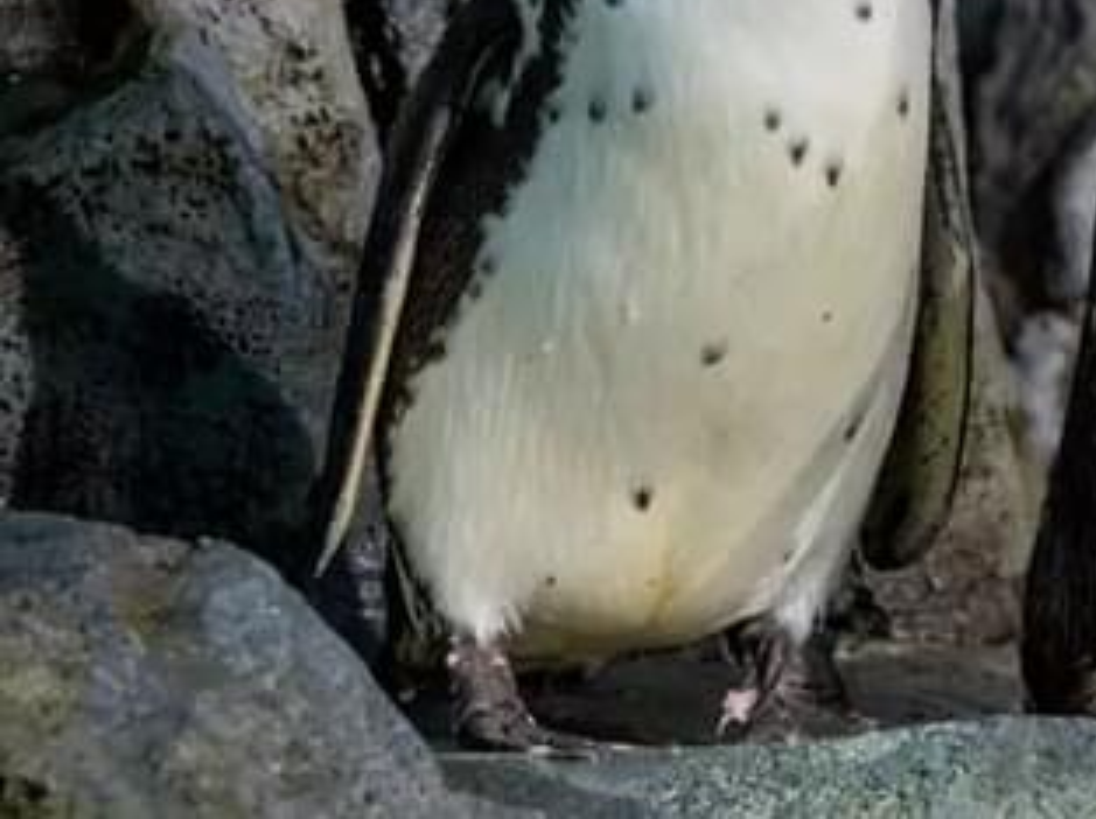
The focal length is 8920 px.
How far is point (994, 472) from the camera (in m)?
7.78
